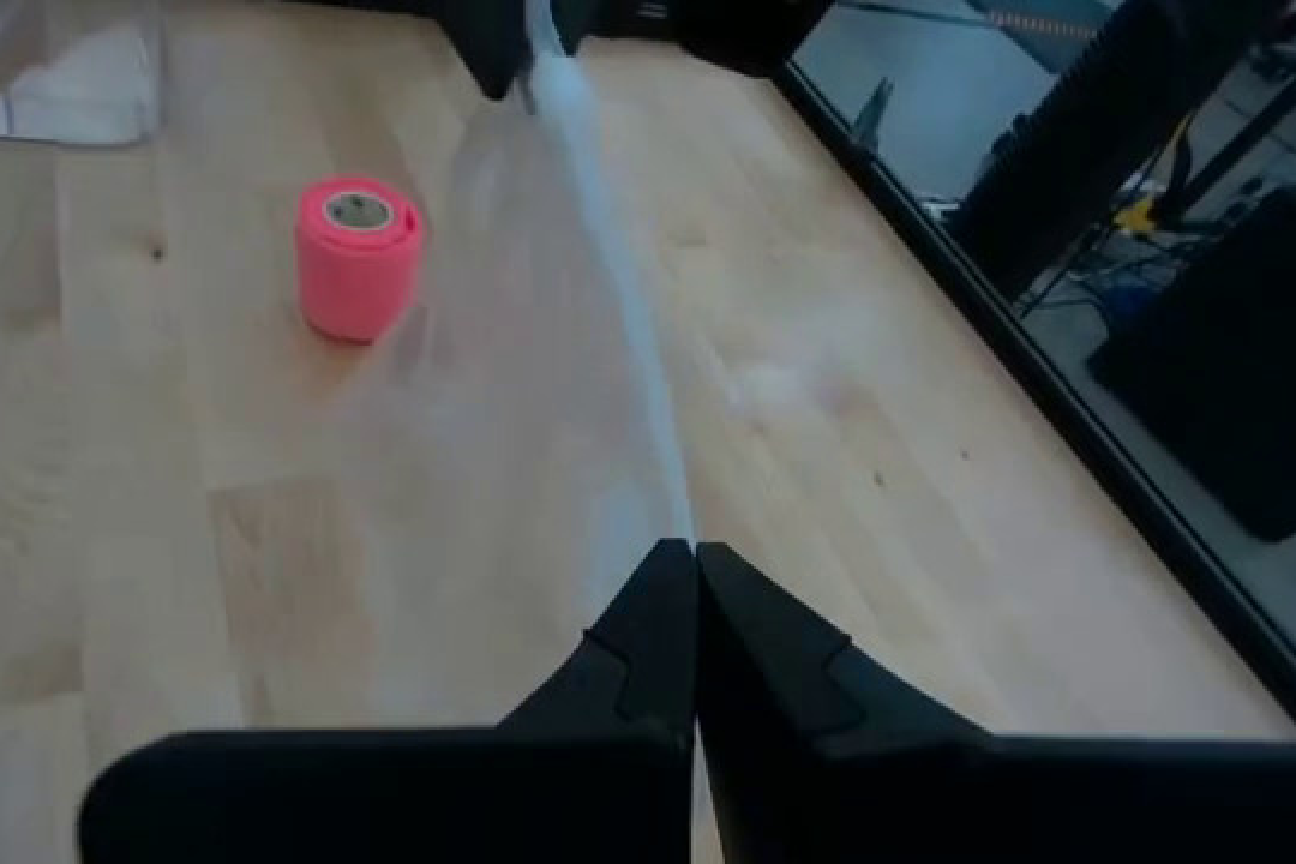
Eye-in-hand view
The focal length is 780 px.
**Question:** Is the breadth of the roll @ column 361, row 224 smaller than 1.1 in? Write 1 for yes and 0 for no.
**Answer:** 0

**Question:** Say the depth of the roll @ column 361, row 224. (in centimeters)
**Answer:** The roll @ column 361, row 224 is at a depth of 33.8 cm.

